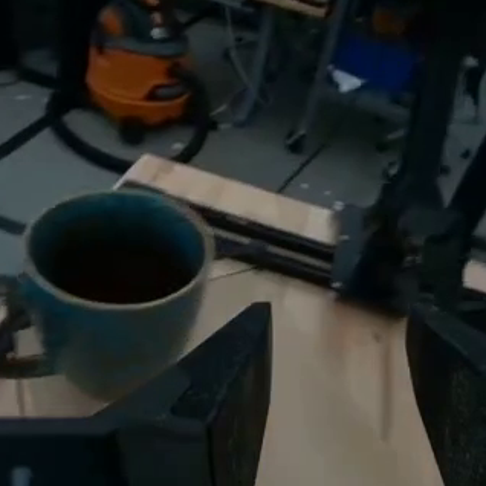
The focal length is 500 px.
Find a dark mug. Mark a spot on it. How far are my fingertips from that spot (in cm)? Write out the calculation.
Where the fingertips would meet: pixel (348, 330), depth ≈ 11.0 cm
Dark mug: pixel (107, 289), depth ≈ 32.5 cm
Ahead = object depth - fingertip depth = 32.5 - 11.0 = 21.5 cm
Right of the fingertips ≈ -13.8 cm
Down from the fingertips ≈ 1.1 cm
Distance = √(ahead² + right² + down²) = √(21.5² + (-13.8)² + 1.1²) = 25.6 cm
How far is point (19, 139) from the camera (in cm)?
217.6
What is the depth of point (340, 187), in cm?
254.2
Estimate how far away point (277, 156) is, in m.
2.635
